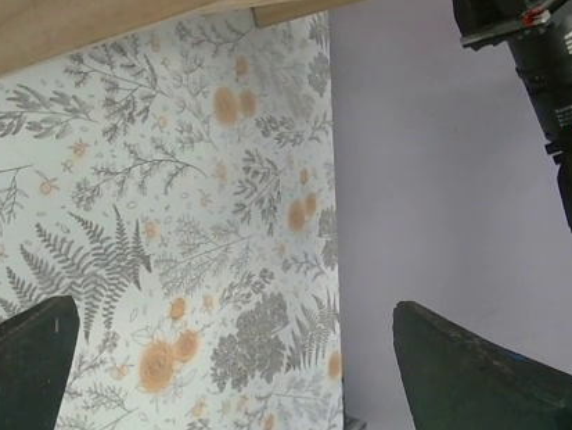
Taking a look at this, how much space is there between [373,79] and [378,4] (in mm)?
98

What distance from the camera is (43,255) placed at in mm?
369

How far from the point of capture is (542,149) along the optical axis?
69.0 centimetres

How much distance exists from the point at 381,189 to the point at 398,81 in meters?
0.148

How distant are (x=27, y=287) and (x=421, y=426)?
311 mm

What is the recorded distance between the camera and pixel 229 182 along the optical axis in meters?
0.560

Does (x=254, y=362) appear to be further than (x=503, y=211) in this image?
No

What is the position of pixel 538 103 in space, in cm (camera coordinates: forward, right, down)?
(46.7, 20.5, -9.0)

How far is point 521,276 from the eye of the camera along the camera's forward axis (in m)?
0.717

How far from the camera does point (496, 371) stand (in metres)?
0.095

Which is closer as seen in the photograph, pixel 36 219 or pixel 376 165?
pixel 36 219

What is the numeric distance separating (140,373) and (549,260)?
522 mm

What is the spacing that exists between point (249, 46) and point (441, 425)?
1.753ft

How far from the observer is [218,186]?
1.782ft

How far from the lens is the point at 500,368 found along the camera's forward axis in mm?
96

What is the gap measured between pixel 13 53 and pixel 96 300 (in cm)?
22.8

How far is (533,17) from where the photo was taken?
418mm

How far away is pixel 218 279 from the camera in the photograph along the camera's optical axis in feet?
1.778

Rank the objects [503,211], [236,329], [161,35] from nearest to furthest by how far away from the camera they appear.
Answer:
[161,35]
[236,329]
[503,211]

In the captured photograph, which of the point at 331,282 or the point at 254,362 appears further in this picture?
the point at 331,282

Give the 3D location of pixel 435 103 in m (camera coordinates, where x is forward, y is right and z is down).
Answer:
(0.743, 0.195, -0.146)

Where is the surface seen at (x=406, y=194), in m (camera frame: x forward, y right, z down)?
(0.775, 0.166, -0.027)

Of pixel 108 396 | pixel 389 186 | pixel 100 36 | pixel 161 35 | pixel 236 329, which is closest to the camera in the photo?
pixel 100 36
